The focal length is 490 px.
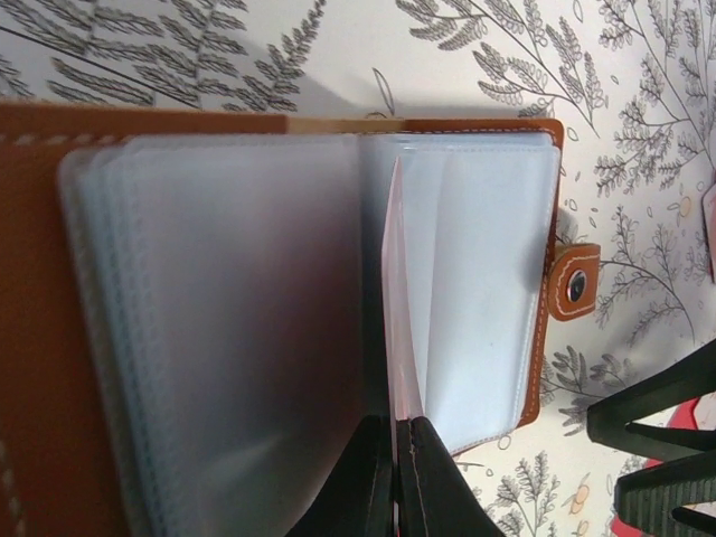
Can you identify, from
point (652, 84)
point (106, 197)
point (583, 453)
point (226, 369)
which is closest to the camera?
point (106, 197)

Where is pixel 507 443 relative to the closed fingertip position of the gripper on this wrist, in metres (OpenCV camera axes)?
(0.046, 0.029, 0.076)

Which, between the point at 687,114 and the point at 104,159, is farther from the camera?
the point at 687,114

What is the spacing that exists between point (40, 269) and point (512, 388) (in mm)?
134

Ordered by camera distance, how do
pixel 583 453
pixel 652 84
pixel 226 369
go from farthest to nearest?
pixel 583 453
pixel 652 84
pixel 226 369

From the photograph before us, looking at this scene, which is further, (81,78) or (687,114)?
(687,114)

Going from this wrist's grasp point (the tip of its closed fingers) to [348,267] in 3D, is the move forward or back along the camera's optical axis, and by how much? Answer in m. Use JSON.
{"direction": "forward", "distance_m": 0.021}

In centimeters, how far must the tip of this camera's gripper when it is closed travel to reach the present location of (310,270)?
4.1

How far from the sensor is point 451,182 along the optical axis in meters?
0.117

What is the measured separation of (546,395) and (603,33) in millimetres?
127

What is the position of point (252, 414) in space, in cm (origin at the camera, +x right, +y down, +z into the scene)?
(-2.3, 3.2, 10.7)

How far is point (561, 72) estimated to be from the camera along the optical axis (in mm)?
146

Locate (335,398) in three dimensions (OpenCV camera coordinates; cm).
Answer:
(-0.5, 3.2, 11.9)

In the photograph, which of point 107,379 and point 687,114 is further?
point 687,114

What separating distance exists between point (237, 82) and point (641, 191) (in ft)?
0.514

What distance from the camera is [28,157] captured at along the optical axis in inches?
3.10

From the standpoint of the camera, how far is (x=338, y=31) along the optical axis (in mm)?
109

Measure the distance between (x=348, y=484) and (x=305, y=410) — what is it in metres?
0.051

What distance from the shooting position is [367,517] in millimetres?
61

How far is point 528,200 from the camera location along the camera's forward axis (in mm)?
134

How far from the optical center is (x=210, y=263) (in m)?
0.093

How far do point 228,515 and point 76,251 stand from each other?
0.067 m

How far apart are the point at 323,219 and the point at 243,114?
0.028m

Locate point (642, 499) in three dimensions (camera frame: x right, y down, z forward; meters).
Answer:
(0.089, 0.073, 0.146)

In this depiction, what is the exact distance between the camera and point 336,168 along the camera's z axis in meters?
0.109

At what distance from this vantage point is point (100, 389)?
0.093m

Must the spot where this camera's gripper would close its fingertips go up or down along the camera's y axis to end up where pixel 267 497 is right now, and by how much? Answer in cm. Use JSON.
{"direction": "down", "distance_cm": 1.9}
